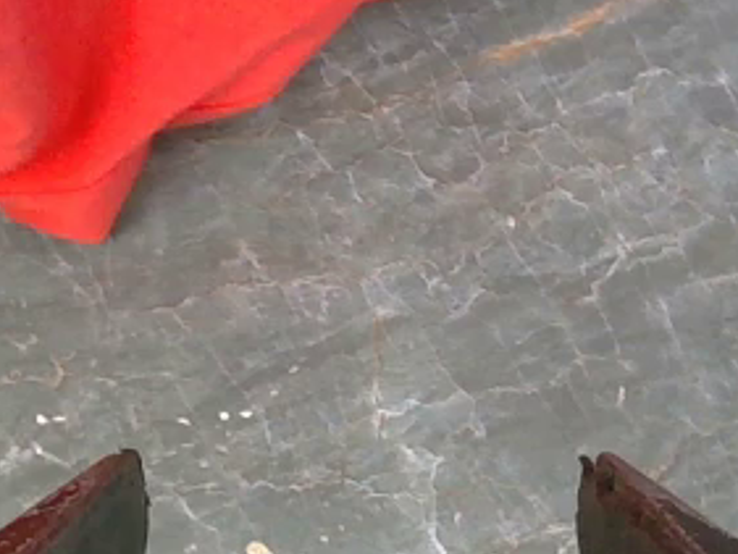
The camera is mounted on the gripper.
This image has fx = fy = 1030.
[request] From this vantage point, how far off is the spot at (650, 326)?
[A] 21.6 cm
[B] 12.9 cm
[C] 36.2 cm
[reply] [C]
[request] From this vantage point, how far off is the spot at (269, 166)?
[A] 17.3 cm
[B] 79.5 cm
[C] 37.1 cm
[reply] [C]
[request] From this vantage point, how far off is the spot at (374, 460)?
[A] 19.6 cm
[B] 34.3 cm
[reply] [B]
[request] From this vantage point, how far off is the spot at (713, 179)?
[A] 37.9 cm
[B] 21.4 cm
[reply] [A]
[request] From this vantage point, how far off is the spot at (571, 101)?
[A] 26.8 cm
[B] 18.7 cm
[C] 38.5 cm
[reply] [C]
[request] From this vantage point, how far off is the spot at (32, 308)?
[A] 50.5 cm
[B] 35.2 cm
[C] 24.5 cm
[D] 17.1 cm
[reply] [B]
